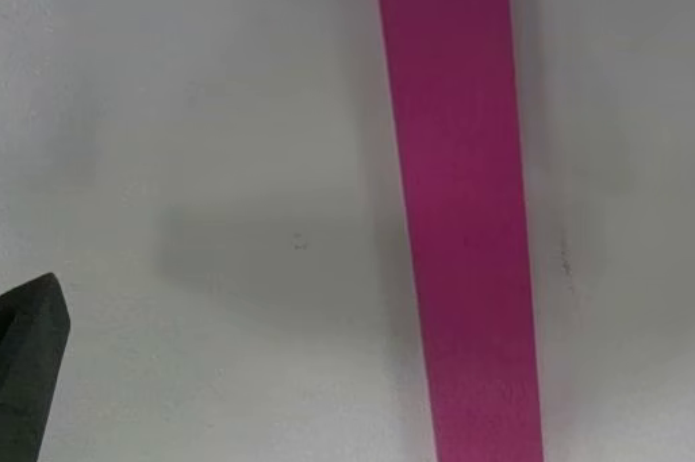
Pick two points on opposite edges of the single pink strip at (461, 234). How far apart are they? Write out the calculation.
Actual size ≈ 1.8 cm
Opposite edges: (409, 239), (526, 228)
Apparent size = √((526 - 409)² + (239 - 228)²) = 118 px
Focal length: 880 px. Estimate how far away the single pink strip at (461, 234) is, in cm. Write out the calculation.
Distance = focal length · actual size / apparent size = 880 · 1.8 / 118 = 13.4 cm
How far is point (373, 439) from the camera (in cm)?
15.5
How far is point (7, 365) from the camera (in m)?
0.100
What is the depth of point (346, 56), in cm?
12.9
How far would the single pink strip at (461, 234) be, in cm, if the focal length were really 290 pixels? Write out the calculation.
Distance = focal length · actual size / apparent size = 290 · 1.8 / 118 = 4.4 cm
